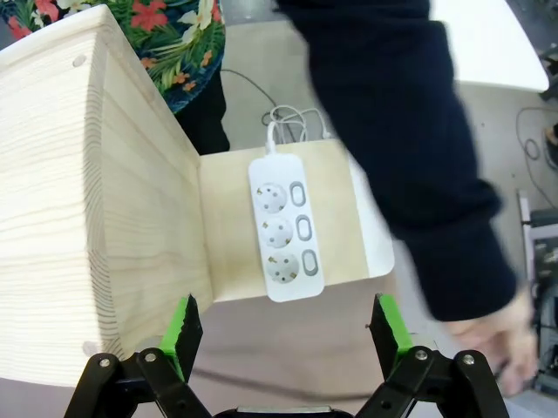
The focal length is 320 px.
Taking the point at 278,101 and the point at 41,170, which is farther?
the point at 278,101

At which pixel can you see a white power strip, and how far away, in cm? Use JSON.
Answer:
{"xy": [284, 226], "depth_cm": 37.4}

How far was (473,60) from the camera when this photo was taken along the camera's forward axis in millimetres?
548

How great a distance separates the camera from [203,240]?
1.293 feet

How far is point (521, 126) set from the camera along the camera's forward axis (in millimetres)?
1520

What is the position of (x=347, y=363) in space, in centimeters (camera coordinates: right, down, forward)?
(10.4, 22.7, 44.4)

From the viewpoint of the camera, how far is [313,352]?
0.445m

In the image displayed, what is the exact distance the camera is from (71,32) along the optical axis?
0.128 metres

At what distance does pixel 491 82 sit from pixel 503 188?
47.42 inches

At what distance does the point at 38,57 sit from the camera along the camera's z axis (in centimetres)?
12.7

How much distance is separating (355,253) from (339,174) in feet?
0.362

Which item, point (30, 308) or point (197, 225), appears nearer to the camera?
point (30, 308)

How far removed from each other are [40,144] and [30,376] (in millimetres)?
118

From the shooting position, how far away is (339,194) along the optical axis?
0.424 meters

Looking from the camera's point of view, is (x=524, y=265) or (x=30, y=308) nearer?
(x=30, y=308)

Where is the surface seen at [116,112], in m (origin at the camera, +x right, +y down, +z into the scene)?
(-0.094, -0.060, 0.159)

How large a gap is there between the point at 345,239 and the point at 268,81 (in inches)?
49.25

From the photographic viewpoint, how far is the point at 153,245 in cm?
20.7
